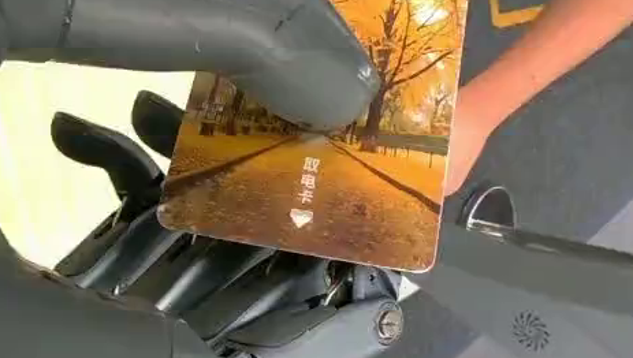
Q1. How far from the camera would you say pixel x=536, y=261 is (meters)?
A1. 1.40 m

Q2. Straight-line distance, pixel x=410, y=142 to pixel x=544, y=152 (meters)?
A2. 2.42 m

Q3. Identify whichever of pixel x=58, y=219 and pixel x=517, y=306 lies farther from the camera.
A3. pixel x=517, y=306

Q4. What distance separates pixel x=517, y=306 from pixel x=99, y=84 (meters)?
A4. 1.21 m

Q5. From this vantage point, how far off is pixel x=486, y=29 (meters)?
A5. 2.00 m

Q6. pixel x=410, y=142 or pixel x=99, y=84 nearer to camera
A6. pixel x=410, y=142

